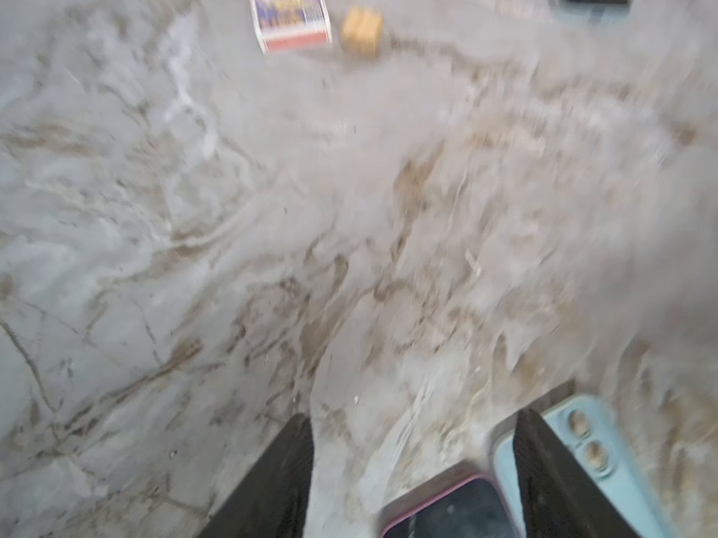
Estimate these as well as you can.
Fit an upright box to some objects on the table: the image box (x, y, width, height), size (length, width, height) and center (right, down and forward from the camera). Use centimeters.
1. small wooden cube: [341, 7, 42, 49], [3.1, 3.1, 1.5], [0.3, -19.1, 29.9] cm

